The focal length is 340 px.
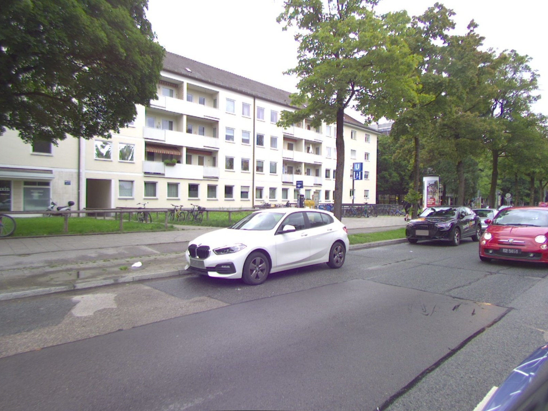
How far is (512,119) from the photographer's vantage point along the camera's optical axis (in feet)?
79.0

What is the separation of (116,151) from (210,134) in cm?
1063

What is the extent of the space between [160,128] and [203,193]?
23.9ft

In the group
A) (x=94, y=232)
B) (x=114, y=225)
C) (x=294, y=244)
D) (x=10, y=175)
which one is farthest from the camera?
(x=10, y=175)

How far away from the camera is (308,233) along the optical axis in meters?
7.62

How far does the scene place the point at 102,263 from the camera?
772cm

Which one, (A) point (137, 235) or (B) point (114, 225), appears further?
(B) point (114, 225)

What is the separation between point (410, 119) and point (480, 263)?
31.5 feet

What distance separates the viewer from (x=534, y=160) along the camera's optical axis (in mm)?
26375

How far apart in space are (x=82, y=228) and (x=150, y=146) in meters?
19.0

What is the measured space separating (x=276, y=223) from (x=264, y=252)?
0.70 metres

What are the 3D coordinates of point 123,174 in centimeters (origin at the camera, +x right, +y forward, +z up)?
(-1248, 2730, 246)

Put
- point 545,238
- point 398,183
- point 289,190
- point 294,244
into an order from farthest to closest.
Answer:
point 398,183 → point 289,190 → point 545,238 → point 294,244

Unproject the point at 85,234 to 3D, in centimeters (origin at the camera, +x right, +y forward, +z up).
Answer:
(-673, 1170, -99)

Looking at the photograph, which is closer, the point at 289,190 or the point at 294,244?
the point at 294,244

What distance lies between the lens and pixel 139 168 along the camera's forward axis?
28306 millimetres

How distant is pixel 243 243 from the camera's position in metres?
6.39

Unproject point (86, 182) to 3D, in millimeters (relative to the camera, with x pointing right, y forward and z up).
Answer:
(-17806, 31135, 2152)

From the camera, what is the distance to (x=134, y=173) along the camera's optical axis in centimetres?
2803

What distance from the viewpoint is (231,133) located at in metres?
35.6

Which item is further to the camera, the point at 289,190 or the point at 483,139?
the point at 289,190

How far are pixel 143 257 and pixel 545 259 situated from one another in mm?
9789

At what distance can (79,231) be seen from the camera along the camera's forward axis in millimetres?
11853
